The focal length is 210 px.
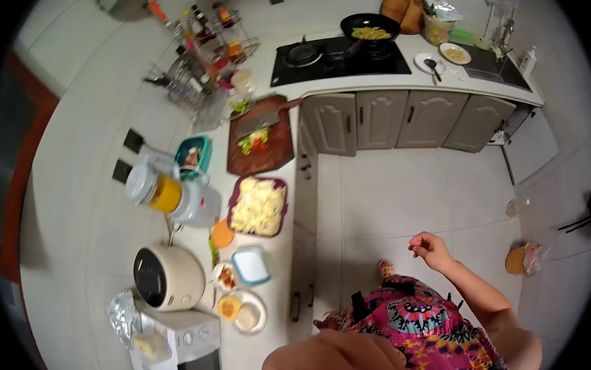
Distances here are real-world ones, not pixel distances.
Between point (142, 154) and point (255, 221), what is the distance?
567 millimetres

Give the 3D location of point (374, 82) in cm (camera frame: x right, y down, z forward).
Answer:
(37.5, -48.5, 83.9)

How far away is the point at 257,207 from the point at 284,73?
0.767 meters

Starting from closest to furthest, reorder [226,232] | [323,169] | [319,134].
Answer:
[226,232], [319,134], [323,169]

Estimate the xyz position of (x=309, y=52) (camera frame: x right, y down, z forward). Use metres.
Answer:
(0.079, -0.747, 0.993)

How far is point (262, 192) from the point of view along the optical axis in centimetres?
70.1

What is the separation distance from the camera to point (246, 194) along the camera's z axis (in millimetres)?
712

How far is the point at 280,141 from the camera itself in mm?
806

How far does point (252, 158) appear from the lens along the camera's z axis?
31.92 inches

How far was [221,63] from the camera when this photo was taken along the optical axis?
935 millimetres

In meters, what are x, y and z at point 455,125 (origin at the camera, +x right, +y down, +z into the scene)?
(1.134, -0.415, 1.091)

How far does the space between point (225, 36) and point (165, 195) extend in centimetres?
115.8

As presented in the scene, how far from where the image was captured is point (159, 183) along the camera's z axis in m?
0.553

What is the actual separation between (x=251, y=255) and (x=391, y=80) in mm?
957

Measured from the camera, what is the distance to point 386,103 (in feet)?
3.255

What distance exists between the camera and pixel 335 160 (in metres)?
1.512

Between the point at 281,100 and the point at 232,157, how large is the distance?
353 millimetres

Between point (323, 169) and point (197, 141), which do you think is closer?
point (197, 141)

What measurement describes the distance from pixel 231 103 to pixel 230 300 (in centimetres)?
91.5

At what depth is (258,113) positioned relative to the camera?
90.0cm

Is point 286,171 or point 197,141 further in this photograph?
point 197,141

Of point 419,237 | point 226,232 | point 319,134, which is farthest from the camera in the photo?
point 319,134
